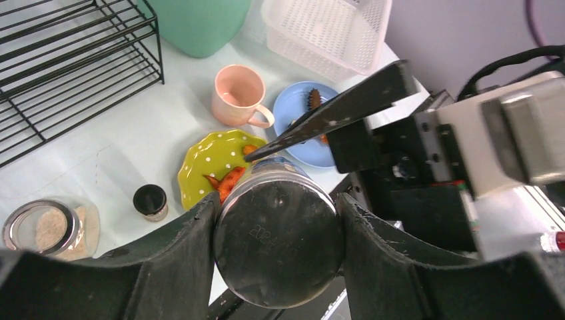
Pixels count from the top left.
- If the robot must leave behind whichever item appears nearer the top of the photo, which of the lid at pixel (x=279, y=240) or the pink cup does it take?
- The lid.
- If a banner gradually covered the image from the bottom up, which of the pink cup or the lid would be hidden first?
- The lid.
